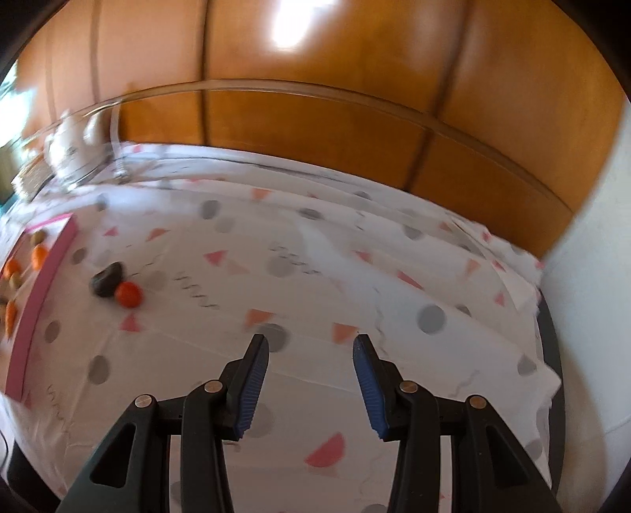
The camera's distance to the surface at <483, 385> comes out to 0.196 metres.
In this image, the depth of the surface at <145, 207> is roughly 0.303 metres.
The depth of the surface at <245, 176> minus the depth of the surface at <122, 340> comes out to 0.169 metres.
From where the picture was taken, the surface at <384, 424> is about 0.061 metres away.
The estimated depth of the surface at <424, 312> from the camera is 0.230 metres.
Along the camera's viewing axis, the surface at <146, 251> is 0.261 metres out.
